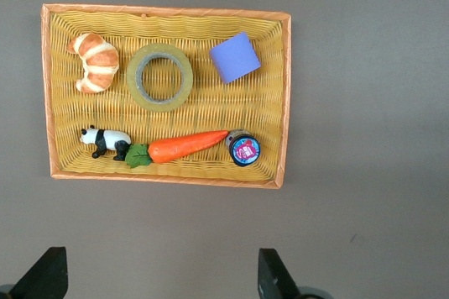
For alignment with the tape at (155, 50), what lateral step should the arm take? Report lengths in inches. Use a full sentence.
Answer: The left/right gap between the gripper fingers and the tape at (155, 50) measures 1.4 inches to the left.
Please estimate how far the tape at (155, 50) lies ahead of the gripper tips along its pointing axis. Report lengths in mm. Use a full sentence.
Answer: The axial distance from the jaws to the tape at (155, 50) is 387 millimeters.
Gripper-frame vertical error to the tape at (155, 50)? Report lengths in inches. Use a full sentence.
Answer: The gripper's vertical error to the tape at (155, 50), expressed in its own frame, is 7.2 inches up.
